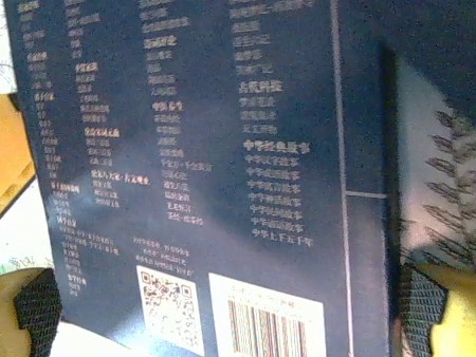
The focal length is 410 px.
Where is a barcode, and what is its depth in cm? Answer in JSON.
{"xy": [266, 336], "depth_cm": 10.7}
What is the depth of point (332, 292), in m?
0.094
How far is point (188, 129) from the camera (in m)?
0.104
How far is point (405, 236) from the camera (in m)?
0.090
